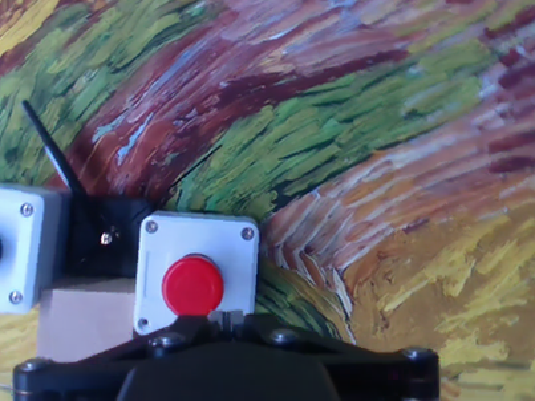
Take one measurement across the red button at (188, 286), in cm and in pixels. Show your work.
Real size ≈ 3.3 cm
Edge pixels: (162, 286), (223, 286)
Apparent size = 223 - 162 = 61 px
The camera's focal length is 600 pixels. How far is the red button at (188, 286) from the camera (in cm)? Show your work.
Distance from the camera = focal length × real size / apparent size = 600 × 3.3 / 61 = 32.5 cm
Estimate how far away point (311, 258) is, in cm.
42.4
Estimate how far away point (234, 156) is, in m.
0.425
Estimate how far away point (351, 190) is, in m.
0.425
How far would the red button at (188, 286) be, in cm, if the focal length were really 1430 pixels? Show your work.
Distance from the camera = focal length × real size / apparent size = 1430 × 3.3 / 61 = 77.4 cm
